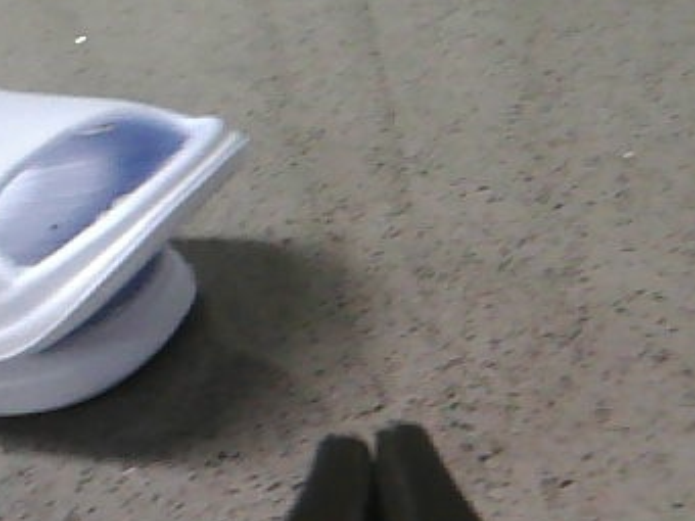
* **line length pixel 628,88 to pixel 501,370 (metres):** 0.16
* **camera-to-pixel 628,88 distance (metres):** 0.39
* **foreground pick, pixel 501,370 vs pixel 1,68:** pixel 501,370
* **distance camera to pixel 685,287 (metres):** 0.29
